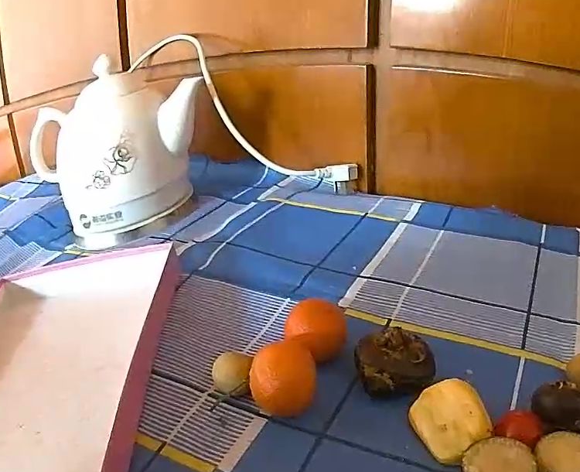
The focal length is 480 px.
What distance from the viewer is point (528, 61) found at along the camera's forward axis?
417 mm

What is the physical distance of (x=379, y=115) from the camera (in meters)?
0.525

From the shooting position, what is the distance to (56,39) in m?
0.708

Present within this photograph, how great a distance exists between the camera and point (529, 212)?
47.8cm

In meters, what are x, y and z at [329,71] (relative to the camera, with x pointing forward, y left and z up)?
(0.529, -0.036, 0.191)

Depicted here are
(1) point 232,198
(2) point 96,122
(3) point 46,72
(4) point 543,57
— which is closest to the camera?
(4) point 543,57

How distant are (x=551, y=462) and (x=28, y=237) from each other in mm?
596

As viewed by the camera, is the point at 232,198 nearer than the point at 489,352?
No

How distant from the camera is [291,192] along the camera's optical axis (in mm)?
554

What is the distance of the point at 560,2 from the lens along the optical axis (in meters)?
0.375

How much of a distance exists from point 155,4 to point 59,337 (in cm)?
47.1

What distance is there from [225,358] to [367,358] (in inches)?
3.29

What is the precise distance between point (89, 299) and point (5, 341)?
0.086 metres

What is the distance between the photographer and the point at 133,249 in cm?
39.8

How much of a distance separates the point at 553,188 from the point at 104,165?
46.6 cm

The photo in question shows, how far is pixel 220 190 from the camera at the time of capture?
59.3 centimetres

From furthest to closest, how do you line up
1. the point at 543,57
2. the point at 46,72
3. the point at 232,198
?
the point at 46,72 > the point at 232,198 > the point at 543,57

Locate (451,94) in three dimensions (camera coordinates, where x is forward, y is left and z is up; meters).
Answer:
(0.473, -0.160, 0.158)

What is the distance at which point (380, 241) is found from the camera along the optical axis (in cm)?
42.8

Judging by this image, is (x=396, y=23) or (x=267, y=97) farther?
(x=267, y=97)

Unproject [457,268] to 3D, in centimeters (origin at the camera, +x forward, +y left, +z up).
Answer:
(37.8, -13.8, -2.5)

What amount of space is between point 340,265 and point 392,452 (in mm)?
193

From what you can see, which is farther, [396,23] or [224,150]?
[224,150]
